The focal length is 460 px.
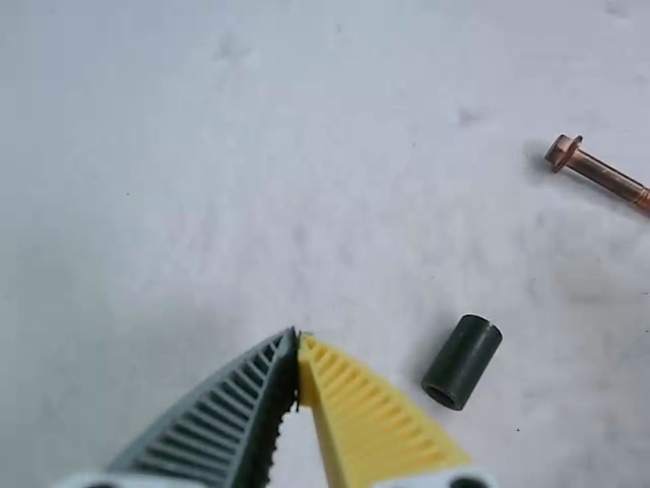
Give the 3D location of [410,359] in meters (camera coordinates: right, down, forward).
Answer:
(0.033, 0.045, 0.178)

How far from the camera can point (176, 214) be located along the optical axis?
0.207m

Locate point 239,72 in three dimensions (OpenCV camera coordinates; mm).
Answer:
(-47, -92, 247)

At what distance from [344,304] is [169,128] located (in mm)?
126

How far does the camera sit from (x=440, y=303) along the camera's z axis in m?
0.189

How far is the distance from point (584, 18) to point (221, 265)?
255 millimetres

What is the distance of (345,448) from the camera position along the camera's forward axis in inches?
3.47

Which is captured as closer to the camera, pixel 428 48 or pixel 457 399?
pixel 457 399

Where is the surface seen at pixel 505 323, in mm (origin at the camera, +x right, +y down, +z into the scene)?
(72, 32, 185)

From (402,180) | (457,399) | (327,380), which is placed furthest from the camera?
(402,180)

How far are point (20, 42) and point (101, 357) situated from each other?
19.7 cm

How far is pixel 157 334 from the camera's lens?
18.1cm

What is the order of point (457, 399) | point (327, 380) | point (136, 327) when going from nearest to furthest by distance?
point (327, 380) < point (457, 399) < point (136, 327)

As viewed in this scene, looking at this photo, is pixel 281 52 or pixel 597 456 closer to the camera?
pixel 597 456

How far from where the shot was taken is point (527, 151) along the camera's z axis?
22.5 cm

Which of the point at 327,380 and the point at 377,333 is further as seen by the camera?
the point at 377,333

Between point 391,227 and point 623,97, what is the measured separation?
5.91 inches

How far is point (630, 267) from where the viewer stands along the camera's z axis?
7.76 inches

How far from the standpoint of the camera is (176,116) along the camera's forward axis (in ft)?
0.762

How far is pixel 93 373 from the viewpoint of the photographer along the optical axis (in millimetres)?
174

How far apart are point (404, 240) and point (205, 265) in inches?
3.43

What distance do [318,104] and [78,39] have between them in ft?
0.472

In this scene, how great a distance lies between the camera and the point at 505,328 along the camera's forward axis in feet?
0.605
